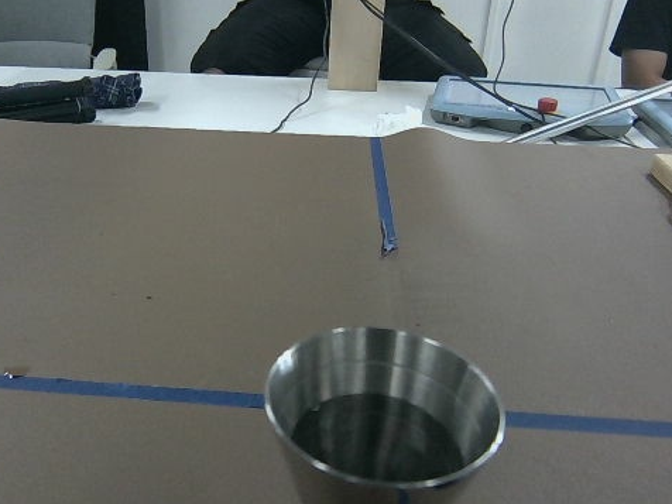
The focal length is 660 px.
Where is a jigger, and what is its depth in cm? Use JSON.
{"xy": [386, 420], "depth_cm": 15.4}
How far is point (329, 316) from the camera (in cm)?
37.0
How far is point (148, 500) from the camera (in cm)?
25.5
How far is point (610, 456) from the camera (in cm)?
27.8
